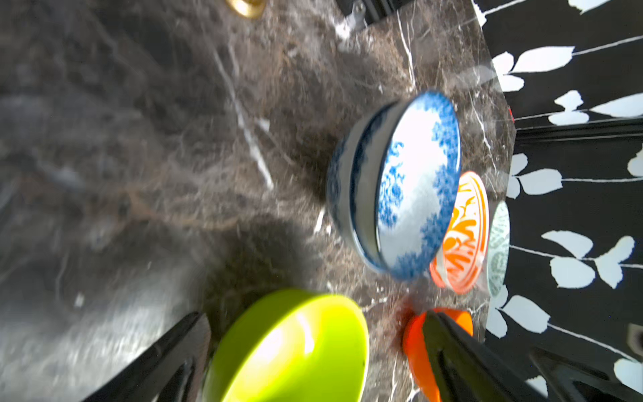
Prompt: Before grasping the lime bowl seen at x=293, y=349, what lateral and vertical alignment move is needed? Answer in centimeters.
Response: 2 cm left, 9 cm down

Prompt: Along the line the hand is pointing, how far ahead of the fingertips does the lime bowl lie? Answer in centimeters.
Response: 4 cm

